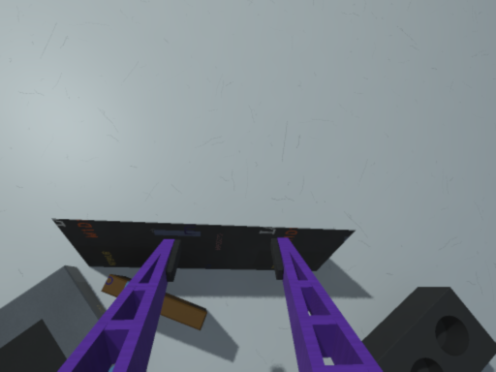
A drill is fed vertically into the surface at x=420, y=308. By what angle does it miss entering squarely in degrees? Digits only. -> 89
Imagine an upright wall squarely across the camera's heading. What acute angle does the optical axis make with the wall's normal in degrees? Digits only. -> 70
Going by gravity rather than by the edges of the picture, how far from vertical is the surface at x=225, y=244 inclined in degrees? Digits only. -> 16
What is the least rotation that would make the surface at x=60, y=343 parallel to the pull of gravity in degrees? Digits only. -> 90
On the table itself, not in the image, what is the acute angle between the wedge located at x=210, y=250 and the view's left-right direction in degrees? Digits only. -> 1
